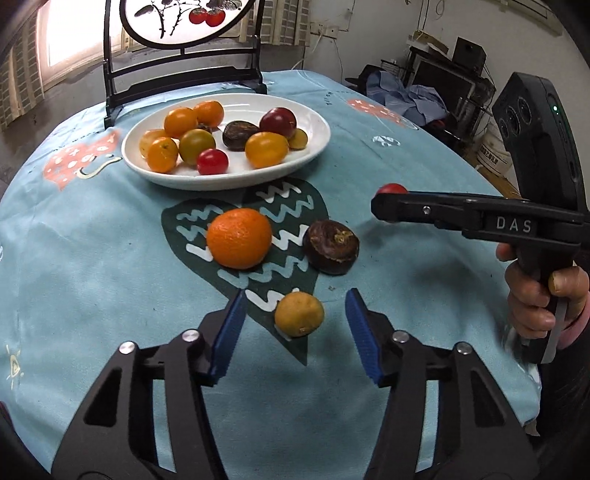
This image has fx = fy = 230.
Question: Identify the smaller object in real life: the small yellow-orange fruit seen at [299, 313] or the dark brown fruit seen at [331, 246].
Answer: The small yellow-orange fruit.

Question: depth relative to the camera, the white oval plate seen at [243, 105] vs the dark brown fruit seen at [331, 246]: farther or closer?
Answer: Farther.

Question: To place the small yellow-orange fruit seen at [299, 313] at the white oval plate seen at [243, 105], would a person move it down or up in the picture?
Answer: Up.

Question: To reach the white oval plate seen at [243, 105], which is stationary, would the small yellow-orange fruit seen at [299, 313] move closer to the camera or farther from the camera?
Answer: Farther.

Question: For reaching the dark brown fruit seen at [331, 246], does the white oval plate seen at [243, 105] go up or down in the picture?
Answer: Down.

